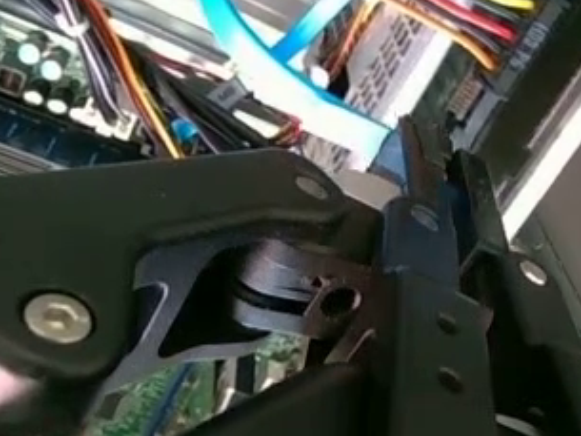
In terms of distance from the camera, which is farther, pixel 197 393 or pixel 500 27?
pixel 197 393

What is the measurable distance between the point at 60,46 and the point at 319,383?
0.254m

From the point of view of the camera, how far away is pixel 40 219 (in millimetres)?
84

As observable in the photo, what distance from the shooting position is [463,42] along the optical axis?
0.521 feet

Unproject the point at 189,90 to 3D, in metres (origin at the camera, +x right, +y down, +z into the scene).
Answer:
(-0.034, -0.044, 0.268)

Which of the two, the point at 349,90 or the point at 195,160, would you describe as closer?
the point at 195,160

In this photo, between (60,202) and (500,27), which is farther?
(500,27)

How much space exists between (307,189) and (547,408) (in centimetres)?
4.6

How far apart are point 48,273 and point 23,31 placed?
25.1cm

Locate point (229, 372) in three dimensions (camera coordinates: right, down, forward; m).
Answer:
(-0.026, 0.066, 0.328)

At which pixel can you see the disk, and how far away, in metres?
(383, 63), 0.207 metres

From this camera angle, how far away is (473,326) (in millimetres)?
93

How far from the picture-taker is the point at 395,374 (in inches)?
3.14

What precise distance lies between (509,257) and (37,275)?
76 mm

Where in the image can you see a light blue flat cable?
(279, 84)

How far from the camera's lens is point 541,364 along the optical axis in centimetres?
9.7

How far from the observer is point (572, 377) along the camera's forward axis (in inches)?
3.59

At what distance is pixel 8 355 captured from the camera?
2.70 inches

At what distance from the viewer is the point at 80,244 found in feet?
0.274
